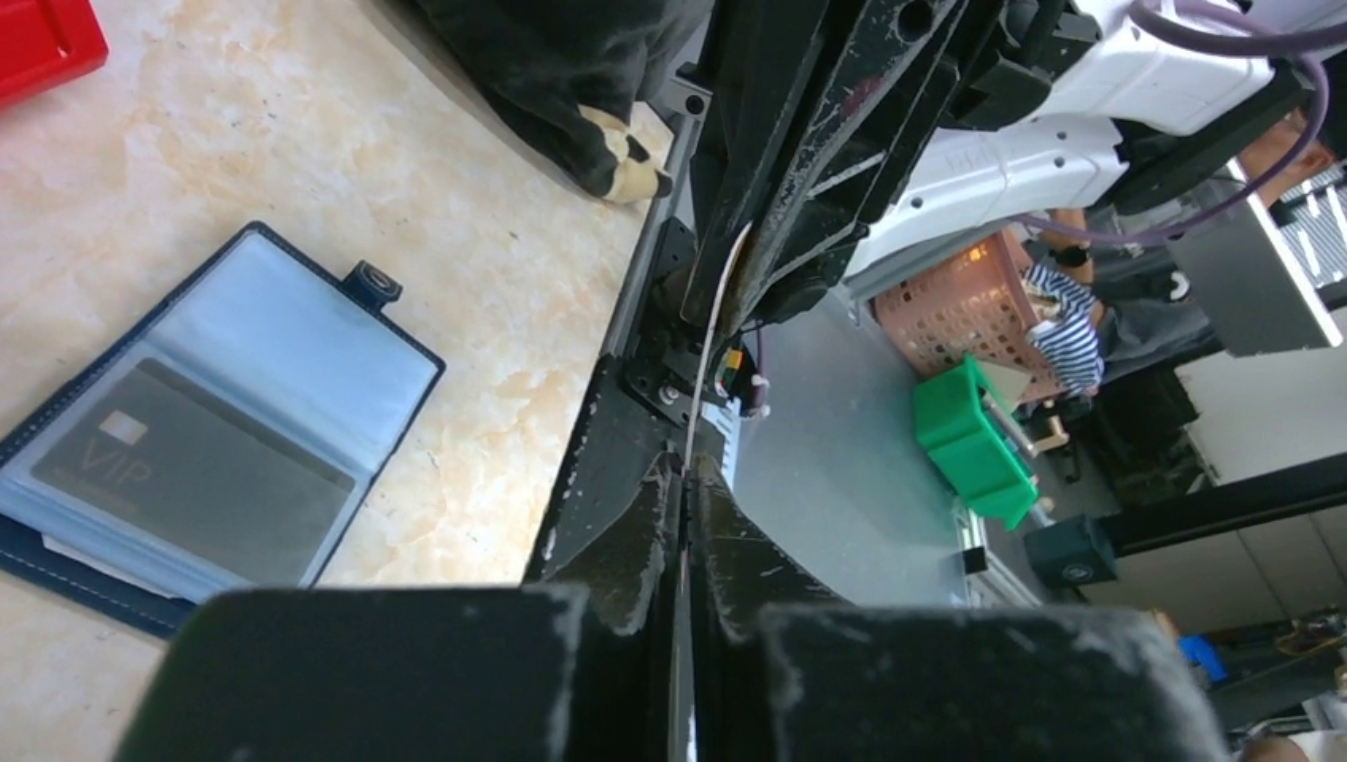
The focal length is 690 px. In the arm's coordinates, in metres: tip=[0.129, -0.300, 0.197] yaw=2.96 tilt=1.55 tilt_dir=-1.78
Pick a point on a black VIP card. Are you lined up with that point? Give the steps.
Black VIP card: pixel (165, 459)
Spot straight below the gripper: (335, 654)
Error right in the picture ≈ -0.079 m
Error up in the picture ≈ 0.044 m
Picture right, in the arm's axes = (cos(yaw), sin(yaw)) = (cos(2.96), sin(2.96)) = (-0.984, 0.181)
Picture up, in the arm's axes = (-sin(yaw), cos(yaw)) = (-0.181, -0.984)
Move = error right × picture right + error up × picture up = -0.079 × (-0.984, 0.181) + 0.044 × (-0.181, -0.984) = (0.070, -0.058) m
New position = tip + move = (0.129, -0.300) + (0.070, -0.058) = (0.199, -0.358) m
Distance to move = √(0.070² + (-0.058)²) = 0.091 m
Lined up (within 0.02 m)? 0.091 ≥ 0.02, so no
